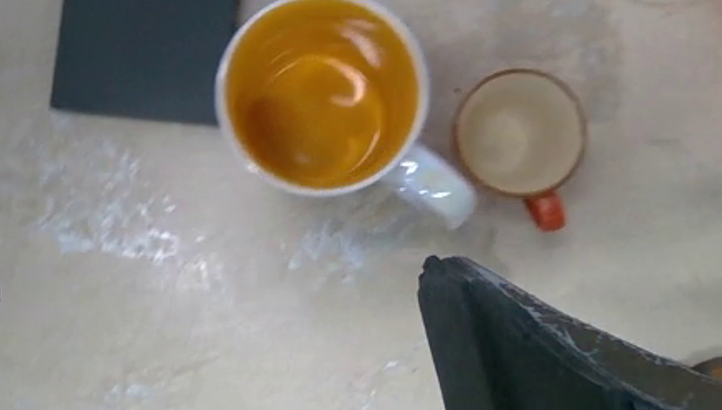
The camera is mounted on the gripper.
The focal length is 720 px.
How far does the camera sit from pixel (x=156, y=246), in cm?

That's 40.8 centimetres.

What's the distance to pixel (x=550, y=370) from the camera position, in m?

I'd estimate 0.102 metres.

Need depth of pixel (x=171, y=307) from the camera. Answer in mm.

Approximately 409 millimetres.

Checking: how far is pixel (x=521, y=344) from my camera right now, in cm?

Pixel (x=521, y=344) sits about 11.3 centimetres away.

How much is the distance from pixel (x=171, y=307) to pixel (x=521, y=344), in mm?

Estimated: 328 millimetres.

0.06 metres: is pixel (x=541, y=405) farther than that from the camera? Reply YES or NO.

YES

